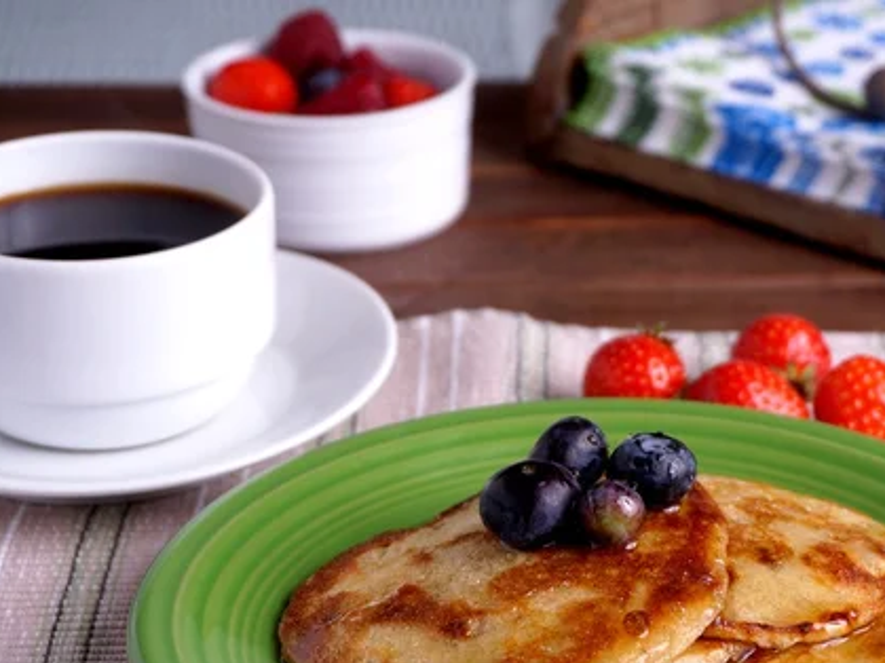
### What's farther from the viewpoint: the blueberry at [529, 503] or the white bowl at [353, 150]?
The white bowl.

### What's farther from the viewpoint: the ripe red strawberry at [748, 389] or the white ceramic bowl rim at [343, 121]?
The white ceramic bowl rim.

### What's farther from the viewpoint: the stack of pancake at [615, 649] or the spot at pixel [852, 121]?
The spot at pixel [852, 121].

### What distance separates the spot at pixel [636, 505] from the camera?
54.6 cm.

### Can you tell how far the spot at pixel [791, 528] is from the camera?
57.1 cm.

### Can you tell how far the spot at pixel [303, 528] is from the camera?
59.5 cm.

